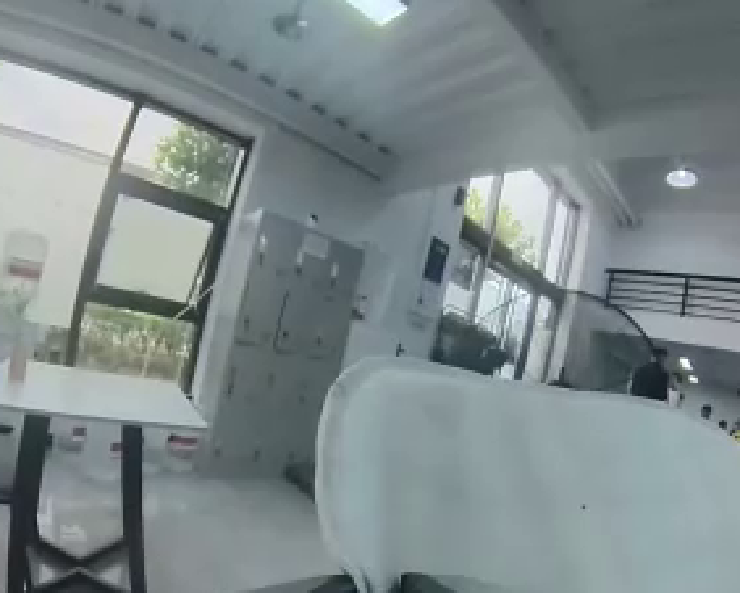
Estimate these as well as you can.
measured distance point (250, 106) to point (240, 158) (feet): 1.7
point (211, 101) observed depth (feet): 10.0
sensor-to-point (415, 242) distance (feet): 14.7
point (250, 106) depth value (feet): 10.3
